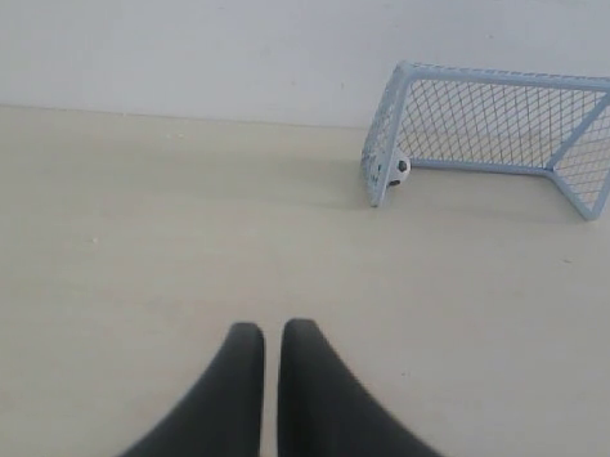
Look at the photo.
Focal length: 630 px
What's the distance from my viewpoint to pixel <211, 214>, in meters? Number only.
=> 0.528
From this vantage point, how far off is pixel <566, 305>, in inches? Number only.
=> 18.3
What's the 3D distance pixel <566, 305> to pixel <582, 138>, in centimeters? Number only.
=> 22.4
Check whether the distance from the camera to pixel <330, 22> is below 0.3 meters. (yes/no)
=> No
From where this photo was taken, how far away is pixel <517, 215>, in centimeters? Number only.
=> 57.7
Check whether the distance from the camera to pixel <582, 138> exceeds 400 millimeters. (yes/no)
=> Yes
